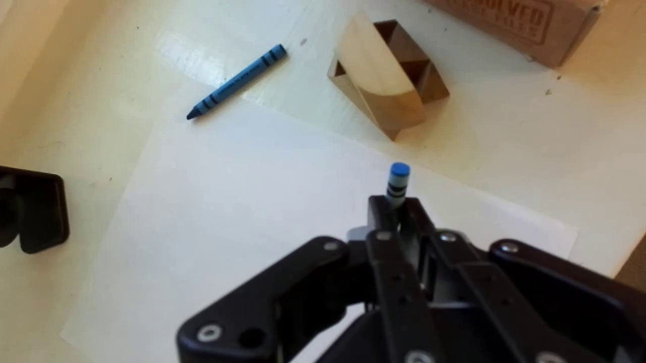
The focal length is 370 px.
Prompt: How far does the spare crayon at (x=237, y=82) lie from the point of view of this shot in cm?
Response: That's 25.5 cm.

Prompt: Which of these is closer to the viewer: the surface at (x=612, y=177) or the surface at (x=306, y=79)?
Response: The surface at (x=612, y=177) is closer.

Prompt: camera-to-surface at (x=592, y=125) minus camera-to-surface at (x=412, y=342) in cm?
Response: Roughly 11.7 cm farther from the camera.

